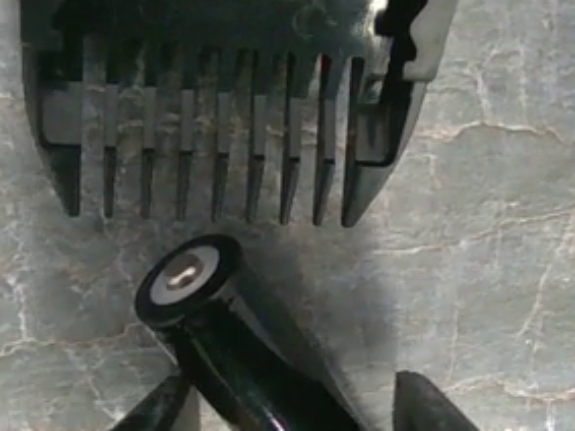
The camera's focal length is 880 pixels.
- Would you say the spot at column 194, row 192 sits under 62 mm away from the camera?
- No.
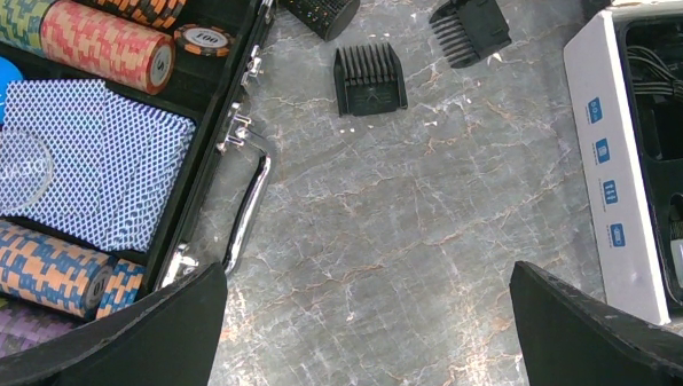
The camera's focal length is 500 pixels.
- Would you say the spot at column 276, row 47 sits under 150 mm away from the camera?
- No.
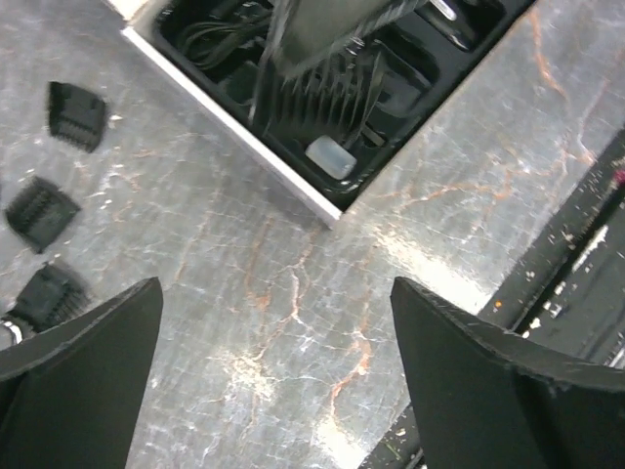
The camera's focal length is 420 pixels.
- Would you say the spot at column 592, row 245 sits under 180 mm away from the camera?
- No.
